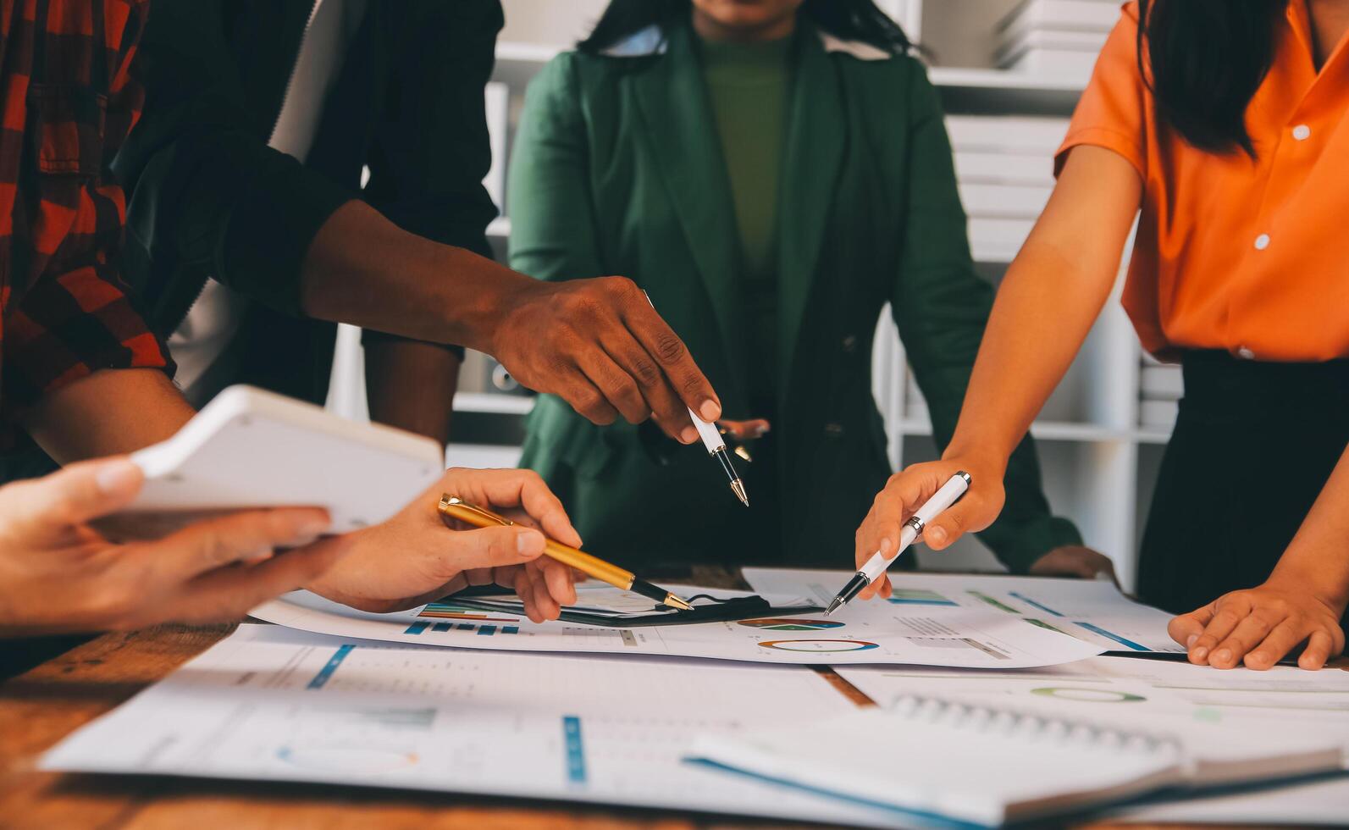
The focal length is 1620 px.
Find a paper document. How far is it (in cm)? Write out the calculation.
Position in the image: (711, 640)
Opposite edges: (252, 613), (1096, 647)
Size in pixels = √((1096 − 252)² + (647 − 613)²) = 845 px
True size ≈ 40.7 cm
Distance from the camera = focal length × true size / size in pixels = 1620 × 40.7 / 845 = 78.0 cm
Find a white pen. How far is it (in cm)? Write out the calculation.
Position in the image: (715, 445)
Opposite edges: (643, 291), (745, 505)
Size in pixels = √((745 − 643)² + (505 − 291)²) = 237 px
True size ≈ 12.8 cm
Distance from the camera = focal length × true size / size in pixels = 1620 × 12.8 / 237 = 87.5 cm
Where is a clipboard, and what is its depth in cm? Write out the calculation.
Position in the image: (638, 618)
Opposite edges: (444, 600), (821, 611)
Size in pixels = √((821 − 444)² + (611 − 600)²) = 377 px
True size ≈ 19.9 cm
Distance from the camera = focal length × true size / size in pixels = 1620 × 19.9 / 377 = 85.5 cm
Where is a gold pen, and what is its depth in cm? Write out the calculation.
Position in the image: (564, 552)
Opposite edges: (440, 500), (691, 609)
Size in pixels = √((691 − 440)² + (609 − 500)²) = 274 px
True size ≈ 13.1 cm
Distance from the camera = focal length × true size / size in pixels = 1620 × 13.1 / 274 = 77.5 cm
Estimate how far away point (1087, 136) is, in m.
1.006
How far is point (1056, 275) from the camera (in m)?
0.979
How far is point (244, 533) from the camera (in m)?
0.580
